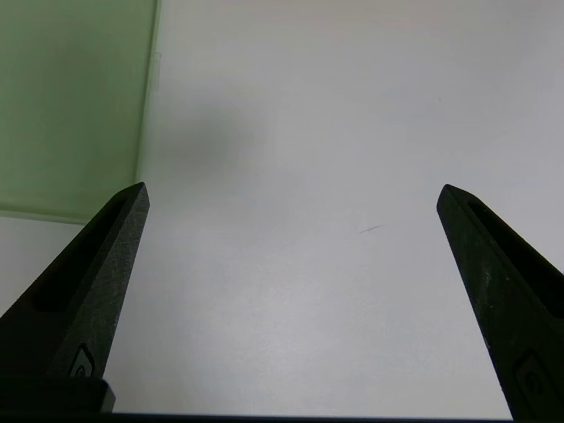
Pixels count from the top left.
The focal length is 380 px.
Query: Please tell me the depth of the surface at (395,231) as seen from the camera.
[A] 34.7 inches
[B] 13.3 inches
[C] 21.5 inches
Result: [B] 13.3 inches
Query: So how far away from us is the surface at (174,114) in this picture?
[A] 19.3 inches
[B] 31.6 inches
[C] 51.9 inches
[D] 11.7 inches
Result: [D] 11.7 inches
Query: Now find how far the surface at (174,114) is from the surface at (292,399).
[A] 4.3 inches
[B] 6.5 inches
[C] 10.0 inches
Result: [C] 10.0 inches
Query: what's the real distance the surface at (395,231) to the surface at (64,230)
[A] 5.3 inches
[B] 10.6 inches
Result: [B] 10.6 inches
